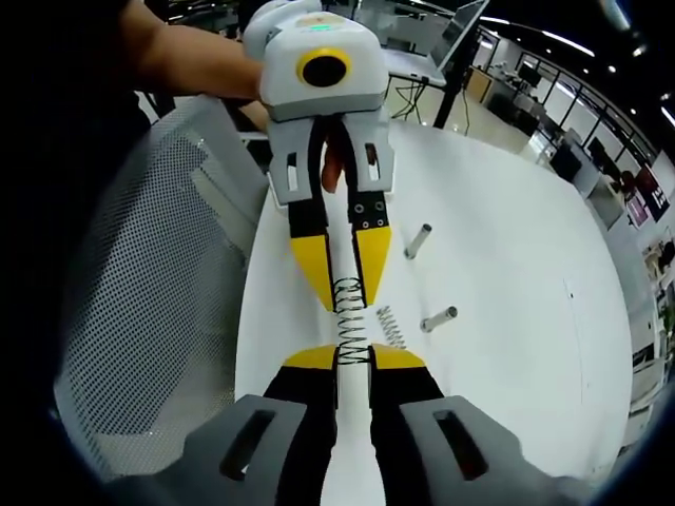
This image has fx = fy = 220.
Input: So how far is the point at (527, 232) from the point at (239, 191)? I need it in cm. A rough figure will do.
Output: 53 centimetres
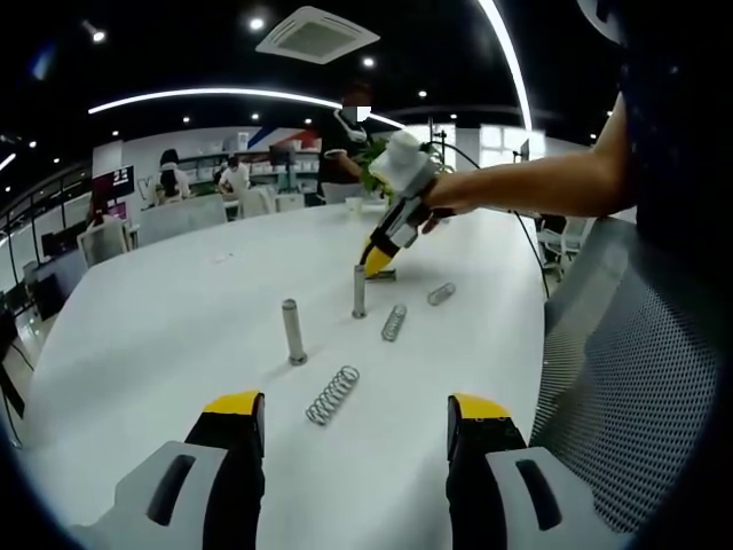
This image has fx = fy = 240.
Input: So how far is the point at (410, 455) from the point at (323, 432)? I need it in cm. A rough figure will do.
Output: 6 centimetres
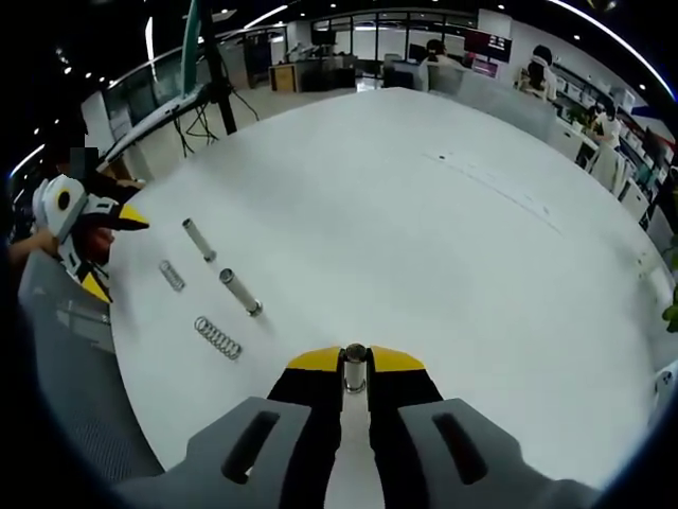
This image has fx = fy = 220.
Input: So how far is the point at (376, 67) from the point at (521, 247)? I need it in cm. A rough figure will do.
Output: 502 centimetres
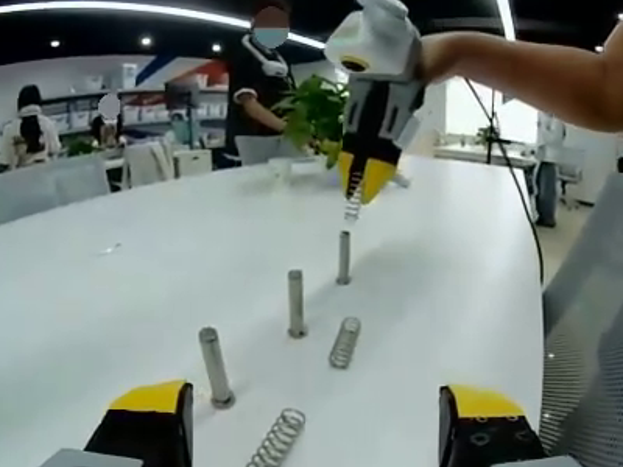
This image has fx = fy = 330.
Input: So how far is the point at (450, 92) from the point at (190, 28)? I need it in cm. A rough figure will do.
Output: 417 centimetres
